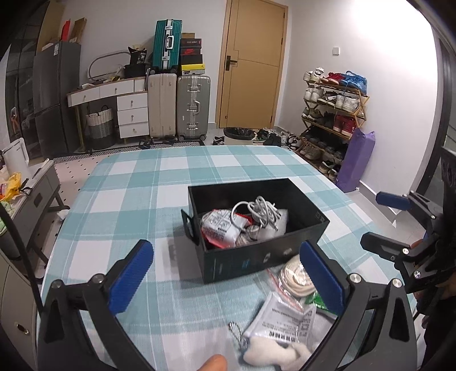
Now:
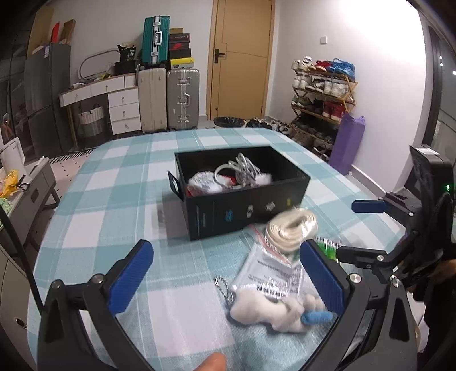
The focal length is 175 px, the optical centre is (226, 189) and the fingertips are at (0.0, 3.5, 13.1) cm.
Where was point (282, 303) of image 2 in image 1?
[292, 348]
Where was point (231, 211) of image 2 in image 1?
[249, 260]
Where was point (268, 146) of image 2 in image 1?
[286, 178]
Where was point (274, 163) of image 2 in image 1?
[292, 197]
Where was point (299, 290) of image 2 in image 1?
[308, 333]
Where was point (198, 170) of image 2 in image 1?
[212, 206]
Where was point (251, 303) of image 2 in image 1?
[263, 350]
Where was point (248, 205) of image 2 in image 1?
[266, 253]
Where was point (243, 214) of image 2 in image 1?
[260, 260]
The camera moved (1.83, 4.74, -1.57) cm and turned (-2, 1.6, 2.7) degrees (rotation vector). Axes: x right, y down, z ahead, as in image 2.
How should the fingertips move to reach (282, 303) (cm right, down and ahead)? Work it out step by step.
Match in image 1: (292, 348)
Lens distortion: too large to triangulate
Depth by eye: about 14.0 cm
Right of the camera: about 5.5 cm
Down from the camera: about 11.2 cm
Offset = (right, down, depth) - fingertips = (5.5, 11.2, 14.0) - (0.0, 3.5, 13.1) = (5.5, 7.7, 0.9) cm
Is that point where the fingertips would close? no
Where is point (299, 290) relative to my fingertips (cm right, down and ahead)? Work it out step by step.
Match in image 1: (308, 333)
Lens distortion: too large to triangulate
Depth by eye: about 15.9 cm
Right of the camera: about 8.1 cm
Down from the camera: about 11.1 cm
Offset = (right, down, depth) - fingertips = (8.1, 11.1, 15.9) - (0.0, 3.5, 13.1) = (8.1, 7.6, 2.8) cm
Is that point where the fingertips would close? no
